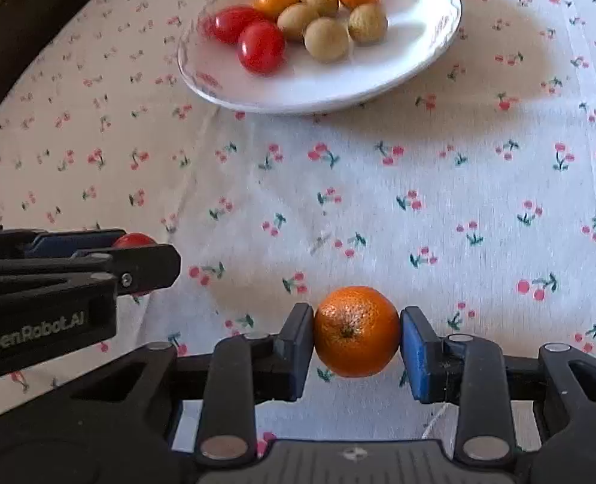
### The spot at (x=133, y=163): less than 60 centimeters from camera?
Yes.

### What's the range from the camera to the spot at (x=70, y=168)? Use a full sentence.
As far as I can tell, the spot at (x=70, y=168) is 28.7 centimeters from the camera.

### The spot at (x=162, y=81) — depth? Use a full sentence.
The depth of the spot at (x=162, y=81) is 30.7 centimeters.

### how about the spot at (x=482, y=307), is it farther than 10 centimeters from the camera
Yes.

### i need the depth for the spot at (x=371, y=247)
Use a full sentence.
The z-distance from the camera to the spot at (x=371, y=247) is 21.0 centimeters.

